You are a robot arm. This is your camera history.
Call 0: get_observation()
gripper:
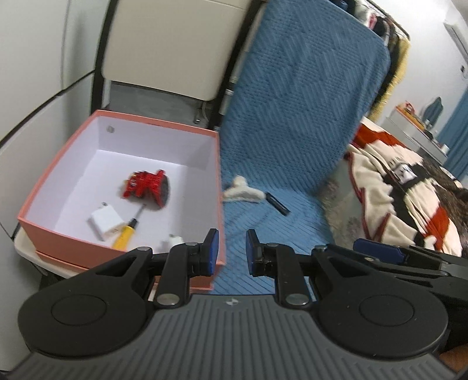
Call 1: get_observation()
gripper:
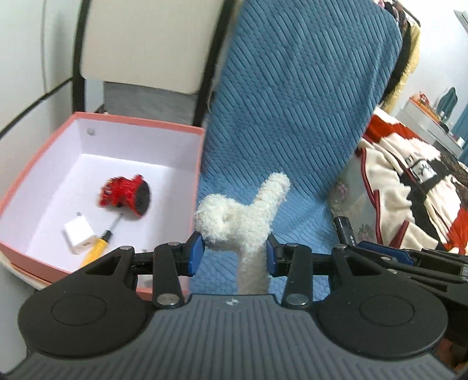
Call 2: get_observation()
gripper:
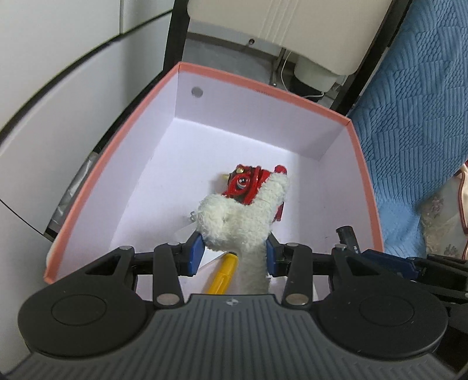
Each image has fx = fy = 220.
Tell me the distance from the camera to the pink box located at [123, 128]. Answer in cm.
21.1 cm

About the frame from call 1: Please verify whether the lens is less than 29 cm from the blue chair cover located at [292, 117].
Nope

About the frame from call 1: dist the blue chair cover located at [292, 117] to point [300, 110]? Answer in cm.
2.2 cm

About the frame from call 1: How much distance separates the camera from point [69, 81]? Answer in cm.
48.6 cm

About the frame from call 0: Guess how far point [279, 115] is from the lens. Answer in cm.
51.5 cm

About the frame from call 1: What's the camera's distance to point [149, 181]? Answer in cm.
46.2 cm

